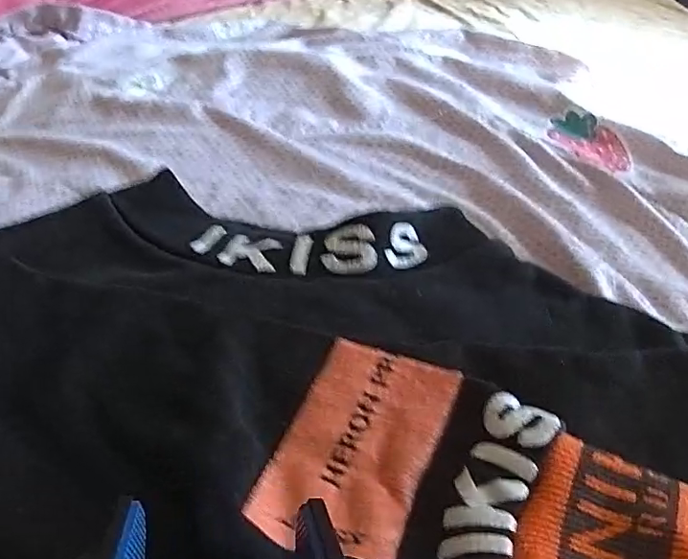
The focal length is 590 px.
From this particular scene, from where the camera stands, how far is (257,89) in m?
0.376

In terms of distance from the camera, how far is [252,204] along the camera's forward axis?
0.277 meters

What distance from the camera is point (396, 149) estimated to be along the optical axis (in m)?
0.325

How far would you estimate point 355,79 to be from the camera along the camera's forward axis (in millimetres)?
377

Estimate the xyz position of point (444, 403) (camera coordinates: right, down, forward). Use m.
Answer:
(0.029, 0.034, 0.166)

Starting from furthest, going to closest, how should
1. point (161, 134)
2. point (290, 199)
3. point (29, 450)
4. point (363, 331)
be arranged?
point (161, 134) → point (290, 199) → point (363, 331) → point (29, 450)

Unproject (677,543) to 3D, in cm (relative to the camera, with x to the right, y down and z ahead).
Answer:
(8.9, 6.0, 12.1)

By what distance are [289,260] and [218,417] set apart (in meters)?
0.083

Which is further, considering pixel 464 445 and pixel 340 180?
pixel 340 180

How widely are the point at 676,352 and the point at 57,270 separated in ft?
0.779

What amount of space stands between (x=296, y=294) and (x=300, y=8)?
2.102 feet

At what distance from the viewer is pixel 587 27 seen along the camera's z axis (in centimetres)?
73.7

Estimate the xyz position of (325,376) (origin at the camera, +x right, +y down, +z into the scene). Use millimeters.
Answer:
(-5, 28, 173)

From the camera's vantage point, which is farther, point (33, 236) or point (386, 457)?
point (33, 236)

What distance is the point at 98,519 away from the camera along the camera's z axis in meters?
0.129

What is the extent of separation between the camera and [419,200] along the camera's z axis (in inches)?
11.28

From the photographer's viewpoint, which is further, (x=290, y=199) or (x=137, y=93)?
(x=137, y=93)

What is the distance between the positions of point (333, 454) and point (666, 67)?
67.3cm

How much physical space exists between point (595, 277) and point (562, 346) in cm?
5.5

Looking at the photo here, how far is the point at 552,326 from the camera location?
20.4 centimetres

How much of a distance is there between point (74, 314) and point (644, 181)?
1.021ft

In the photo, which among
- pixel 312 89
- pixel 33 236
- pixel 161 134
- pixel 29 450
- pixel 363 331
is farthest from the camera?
pixel 312 89

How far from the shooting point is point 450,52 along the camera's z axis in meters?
0.468
